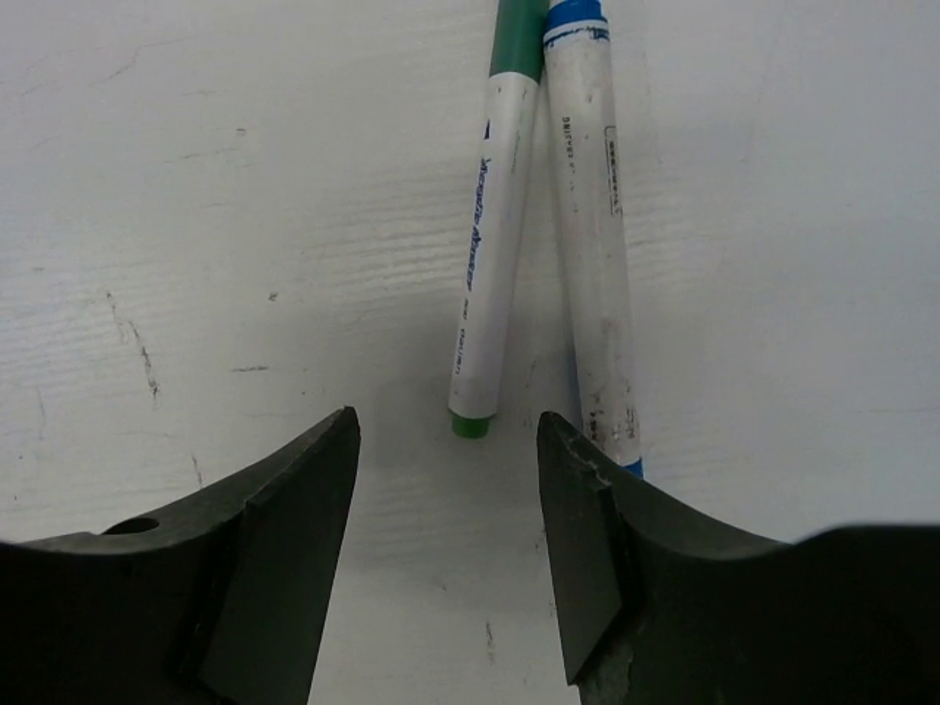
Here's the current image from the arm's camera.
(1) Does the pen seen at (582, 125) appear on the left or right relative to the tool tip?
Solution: right
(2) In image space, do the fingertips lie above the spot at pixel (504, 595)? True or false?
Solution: true
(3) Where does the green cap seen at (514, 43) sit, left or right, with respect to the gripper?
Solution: right
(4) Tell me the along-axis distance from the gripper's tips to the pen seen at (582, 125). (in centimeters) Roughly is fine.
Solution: 5 centimeters
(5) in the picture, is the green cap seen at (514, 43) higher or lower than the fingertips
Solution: higher
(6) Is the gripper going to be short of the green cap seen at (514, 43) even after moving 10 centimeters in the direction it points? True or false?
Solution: false
